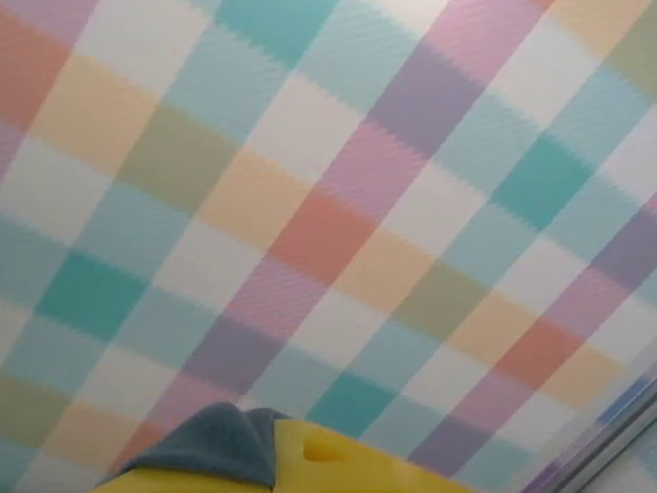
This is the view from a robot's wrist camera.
pixel (245, 244) distance from lens (centimetres) = 65.9
pixel (553, 327) depth (from camera) (centimetres) = 82.6
pixel (354, 324) depth value (centimetres) = 74.7
depth to pixel (527, 110) (centimetres) = 66.0
